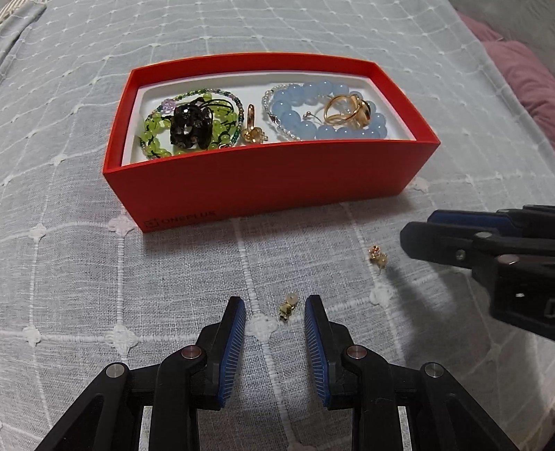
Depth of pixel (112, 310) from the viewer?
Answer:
The camera is 11.0 cm from pixel (112, 310).
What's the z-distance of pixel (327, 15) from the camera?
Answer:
Depth: 39.3 cm.
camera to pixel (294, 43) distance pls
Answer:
Somewhere near 28.2 cm.
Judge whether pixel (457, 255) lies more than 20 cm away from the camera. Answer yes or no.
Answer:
No
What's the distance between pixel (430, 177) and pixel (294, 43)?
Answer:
My estimate is 26.0 cm.
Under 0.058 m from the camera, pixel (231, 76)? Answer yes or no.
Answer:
No
